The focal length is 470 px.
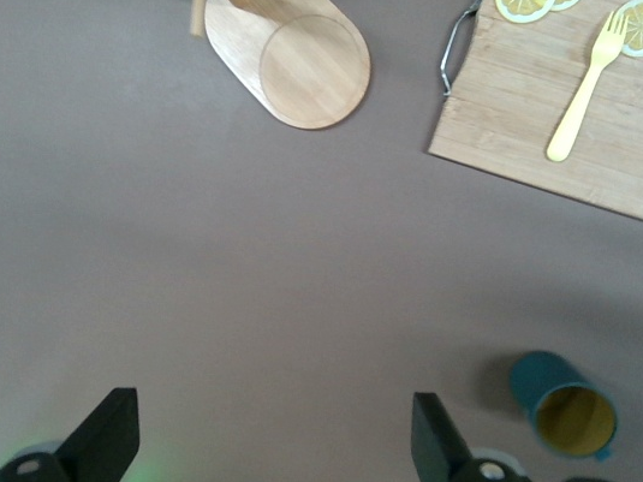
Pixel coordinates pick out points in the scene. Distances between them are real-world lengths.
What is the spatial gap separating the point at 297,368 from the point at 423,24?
0.441 meters

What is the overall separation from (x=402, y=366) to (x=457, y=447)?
0.486 meters

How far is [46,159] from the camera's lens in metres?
0.597

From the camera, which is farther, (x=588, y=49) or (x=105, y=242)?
(x=105, y=242)

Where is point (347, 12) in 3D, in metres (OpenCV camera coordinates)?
(0.030, -0.262, 0.534)

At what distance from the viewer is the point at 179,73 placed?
1.849ft

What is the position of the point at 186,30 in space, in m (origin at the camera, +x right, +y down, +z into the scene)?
(-0.163, -0.254, 0.555)

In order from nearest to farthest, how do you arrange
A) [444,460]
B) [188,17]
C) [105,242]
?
1. [444,460]
2. [188,17]
3. [105,242]

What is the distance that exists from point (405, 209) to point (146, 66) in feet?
1.193

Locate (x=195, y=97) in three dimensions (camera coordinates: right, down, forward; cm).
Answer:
(-15.5, -17.6, 56.6)

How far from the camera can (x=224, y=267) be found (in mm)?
594

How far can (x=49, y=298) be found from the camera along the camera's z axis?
0.627 metres

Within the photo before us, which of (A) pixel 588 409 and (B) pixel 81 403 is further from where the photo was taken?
(B) pixel 81 403

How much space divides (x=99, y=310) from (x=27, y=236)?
0.464 ft

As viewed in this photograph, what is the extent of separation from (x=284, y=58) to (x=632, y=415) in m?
0.594

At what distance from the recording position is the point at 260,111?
560mm

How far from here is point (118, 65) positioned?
56.9 cm

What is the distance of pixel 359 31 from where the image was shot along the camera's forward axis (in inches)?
21.08

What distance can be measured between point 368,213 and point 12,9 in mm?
519

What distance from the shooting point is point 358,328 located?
1.925 ft

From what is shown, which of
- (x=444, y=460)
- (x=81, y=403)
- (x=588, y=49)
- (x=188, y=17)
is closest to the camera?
(x=444, y=460)

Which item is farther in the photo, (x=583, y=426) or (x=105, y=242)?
(x=105, y=242)

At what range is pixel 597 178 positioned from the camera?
51.8 centimetres
